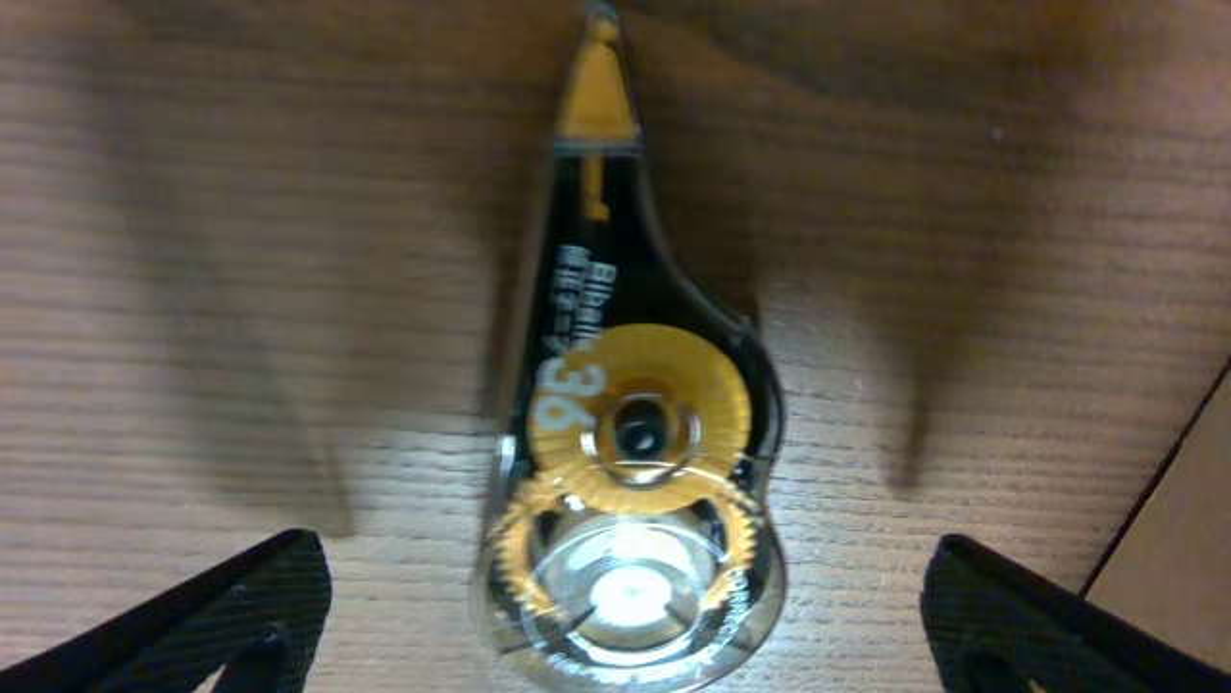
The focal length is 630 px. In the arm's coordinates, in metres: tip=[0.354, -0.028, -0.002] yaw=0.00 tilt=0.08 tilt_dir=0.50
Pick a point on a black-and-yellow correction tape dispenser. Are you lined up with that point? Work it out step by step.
Black-and-yellow correction tape dispenser: at (626, 443)
Where the gripper would land: (615, 568)
Error right in the image: about 0.001 m
Error up in the image: about 0.026 m
Image right, in the arm's axes = (cos(yaw), sin(yaw)) = (cos(0.00), sin(0.00)) = (1.000, 0.000)
Image up, in the arm's axes = (-sin(yaw), cos(yaw)) = (0.000, 1.000)
Move = error right * image right + error up * image up = 0.001 * (1.000, 0.000) + 0.026 * (0.000, 1.000) = (0.001, 0.026) m
New position = tip + move = (0.354, -0.028) + (0.001, 0.026) = (0.355, -0.002) m
Length of the move = sqrt(0.001^2 + 0.026^2) = 0.026 m
Lined up (within 0.02 m)? 0.026 >= 0.02, so no
